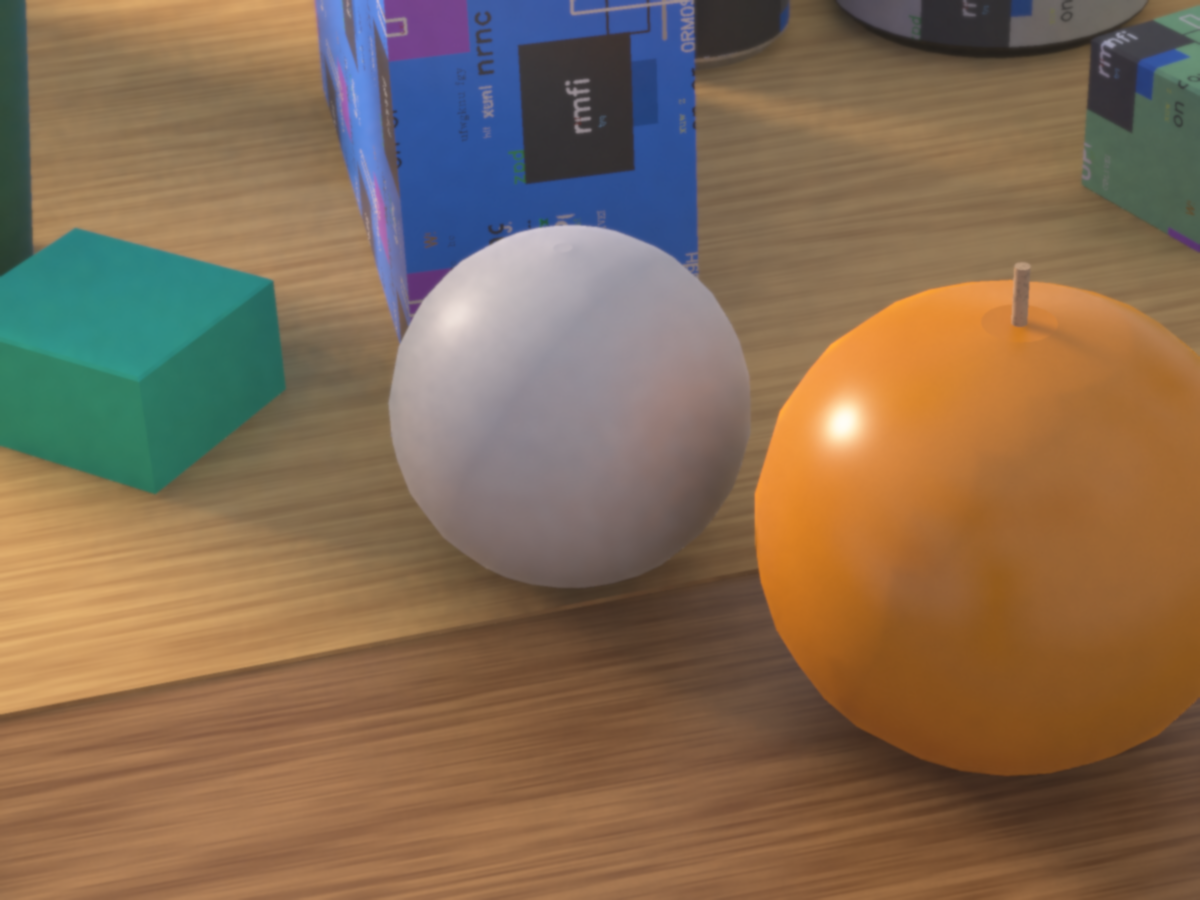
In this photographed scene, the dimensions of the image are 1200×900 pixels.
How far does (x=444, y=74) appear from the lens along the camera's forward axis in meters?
0.518

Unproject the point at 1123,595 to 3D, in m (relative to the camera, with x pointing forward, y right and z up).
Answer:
(0.407, 0.079, -0.022)

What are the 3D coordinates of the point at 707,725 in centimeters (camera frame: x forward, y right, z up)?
(46.5, 1.9, -4.7)

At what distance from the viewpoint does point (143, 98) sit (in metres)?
0.685

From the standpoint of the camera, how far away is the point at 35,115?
2.226 feet

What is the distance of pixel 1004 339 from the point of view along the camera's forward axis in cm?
42.0

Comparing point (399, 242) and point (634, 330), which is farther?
point (399, 242)

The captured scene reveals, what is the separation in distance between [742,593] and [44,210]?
22.4 cm

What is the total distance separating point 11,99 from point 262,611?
0.456 feet

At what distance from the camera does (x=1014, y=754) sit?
0.424 meters

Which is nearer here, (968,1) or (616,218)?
(616,218)

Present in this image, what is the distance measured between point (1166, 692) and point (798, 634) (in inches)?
2.29

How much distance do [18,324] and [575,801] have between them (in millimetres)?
163

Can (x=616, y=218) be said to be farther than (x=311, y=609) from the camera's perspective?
Yes

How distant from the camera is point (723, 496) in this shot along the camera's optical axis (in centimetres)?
48.2

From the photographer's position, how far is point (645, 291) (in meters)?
0.467

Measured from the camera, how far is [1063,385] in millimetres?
412
